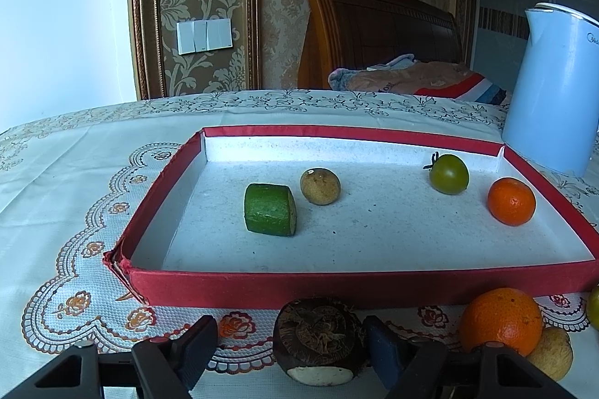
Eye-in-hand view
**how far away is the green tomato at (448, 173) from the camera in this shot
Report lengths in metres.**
~0.260 m

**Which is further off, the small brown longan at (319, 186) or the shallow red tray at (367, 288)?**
The small brown longan

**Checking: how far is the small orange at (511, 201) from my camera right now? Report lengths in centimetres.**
~23.0 cm

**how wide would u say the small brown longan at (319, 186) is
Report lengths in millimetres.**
~30 mm

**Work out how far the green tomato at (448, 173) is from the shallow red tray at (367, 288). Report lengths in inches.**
~6.2 in

